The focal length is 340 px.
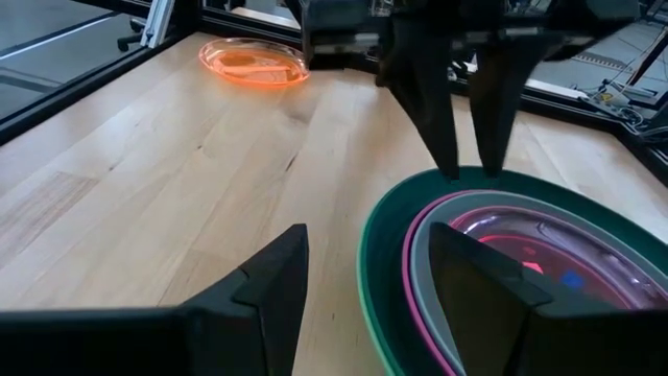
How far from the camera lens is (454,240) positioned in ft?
0.295

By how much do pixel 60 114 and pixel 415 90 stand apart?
33.6 centimetres

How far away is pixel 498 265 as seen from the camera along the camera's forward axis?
0.075m

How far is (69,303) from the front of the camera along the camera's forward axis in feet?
0.631

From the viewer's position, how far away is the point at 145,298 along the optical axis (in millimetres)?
203

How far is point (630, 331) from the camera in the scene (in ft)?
0.133

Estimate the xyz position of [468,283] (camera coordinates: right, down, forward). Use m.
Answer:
(0.032, 0.022, 0.080)

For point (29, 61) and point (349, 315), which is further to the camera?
point (29, 61)

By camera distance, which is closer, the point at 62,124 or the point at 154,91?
the point at 62,124

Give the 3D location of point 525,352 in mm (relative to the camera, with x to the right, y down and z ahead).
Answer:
(34, 29, 60)

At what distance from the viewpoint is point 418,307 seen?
0.620ft

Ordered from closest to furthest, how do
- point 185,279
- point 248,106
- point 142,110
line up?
point 185,279, point 142,110, point 248,106

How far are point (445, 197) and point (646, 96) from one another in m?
3.975

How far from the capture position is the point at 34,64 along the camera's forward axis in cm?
187.9

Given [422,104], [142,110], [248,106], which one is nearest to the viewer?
[422,104]

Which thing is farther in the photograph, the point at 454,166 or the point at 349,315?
the point at 349,315

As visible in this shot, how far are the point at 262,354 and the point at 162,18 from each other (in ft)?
1.753

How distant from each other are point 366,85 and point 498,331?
47.8 cm

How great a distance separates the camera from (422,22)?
173 millimetres

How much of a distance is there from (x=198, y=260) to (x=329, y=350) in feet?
0.343

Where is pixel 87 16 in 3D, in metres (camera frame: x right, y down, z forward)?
(-1.823, -1.277, 2.493)

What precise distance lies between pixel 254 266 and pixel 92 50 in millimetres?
2701

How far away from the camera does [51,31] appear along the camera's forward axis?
86.46 inches
